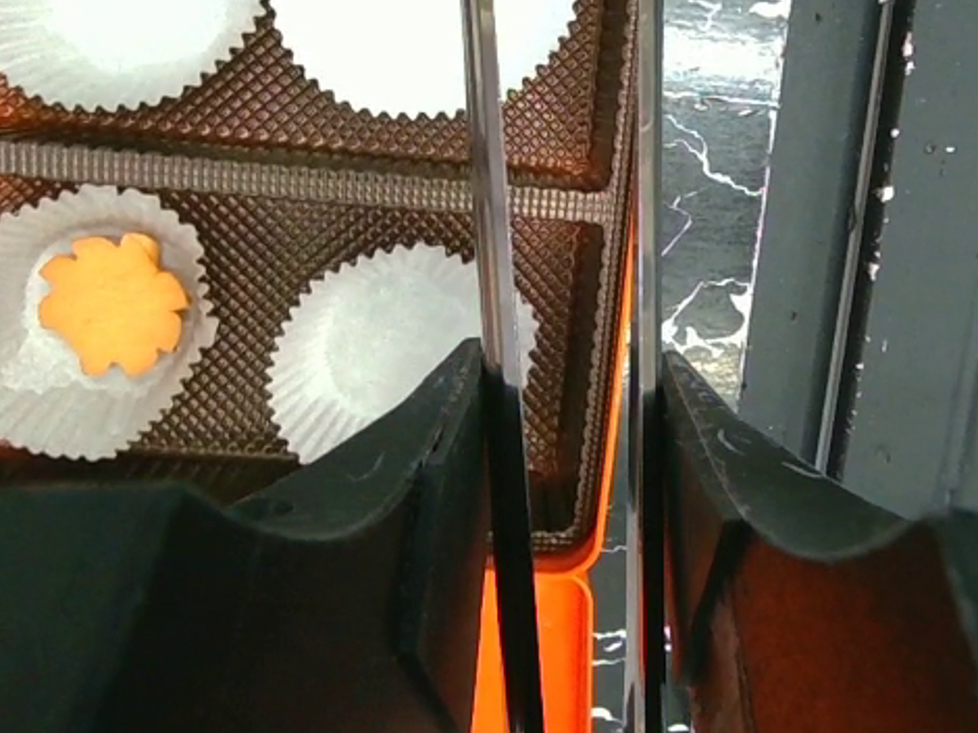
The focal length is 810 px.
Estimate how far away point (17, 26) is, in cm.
21.2
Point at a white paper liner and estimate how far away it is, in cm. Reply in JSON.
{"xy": [17, 384], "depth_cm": 23.6}
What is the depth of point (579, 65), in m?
0.249
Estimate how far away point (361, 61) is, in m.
0.226
